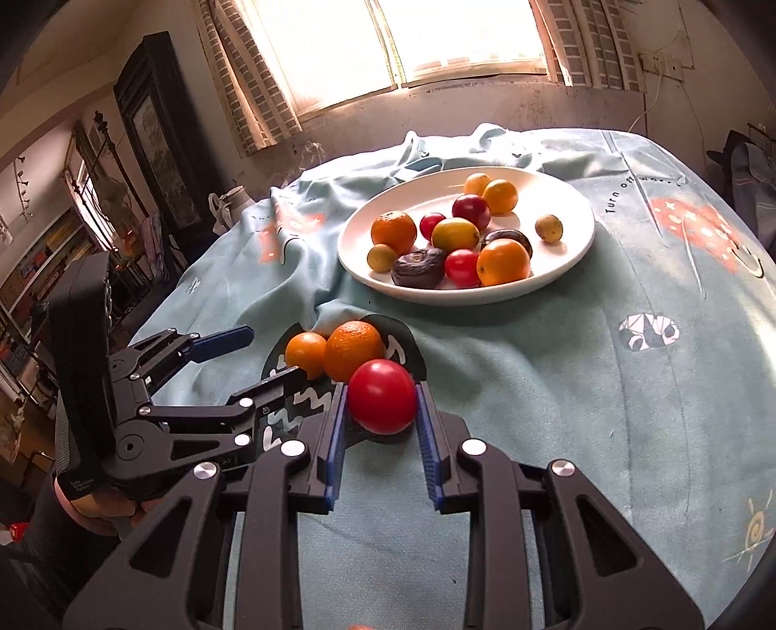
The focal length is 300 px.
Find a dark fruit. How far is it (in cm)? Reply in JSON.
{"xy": [416, 270], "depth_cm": 22.5}
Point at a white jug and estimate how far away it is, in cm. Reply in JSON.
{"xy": [227, 209], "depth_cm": 98.3}
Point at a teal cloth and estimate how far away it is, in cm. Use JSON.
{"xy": [610, 381], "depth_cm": 13.9}
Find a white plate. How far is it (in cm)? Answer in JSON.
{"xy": [542, 193], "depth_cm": 28.3}
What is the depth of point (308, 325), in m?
0.24
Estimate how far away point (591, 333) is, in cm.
16.6
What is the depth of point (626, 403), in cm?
12.5
